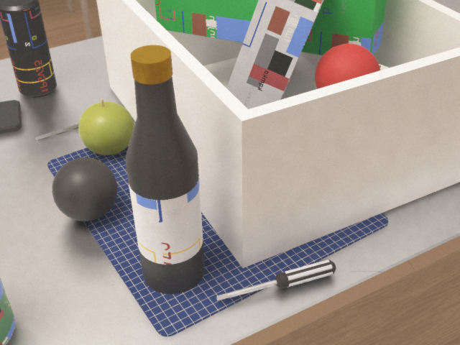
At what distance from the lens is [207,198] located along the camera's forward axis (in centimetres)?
62.5

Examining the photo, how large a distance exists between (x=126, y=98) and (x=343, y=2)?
311 mm

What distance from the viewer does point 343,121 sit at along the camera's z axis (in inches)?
21.42

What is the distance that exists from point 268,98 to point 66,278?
26.7cm

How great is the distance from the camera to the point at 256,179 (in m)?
0.53

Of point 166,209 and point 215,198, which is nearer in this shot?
point 166,209

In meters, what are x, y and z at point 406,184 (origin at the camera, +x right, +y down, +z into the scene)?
(0.186, 0.013, 0.643)

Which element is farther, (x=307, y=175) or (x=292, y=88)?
(x=292, y=88)

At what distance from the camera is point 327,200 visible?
59.6cm

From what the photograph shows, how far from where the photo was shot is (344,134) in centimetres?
55.4

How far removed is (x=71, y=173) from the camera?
61.0 cm

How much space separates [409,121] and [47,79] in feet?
1.66

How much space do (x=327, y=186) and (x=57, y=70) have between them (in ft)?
1.69

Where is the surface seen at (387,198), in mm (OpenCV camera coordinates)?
(165, 27, 641)

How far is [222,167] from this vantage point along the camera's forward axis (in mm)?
558

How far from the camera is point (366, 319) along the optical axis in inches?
54.22
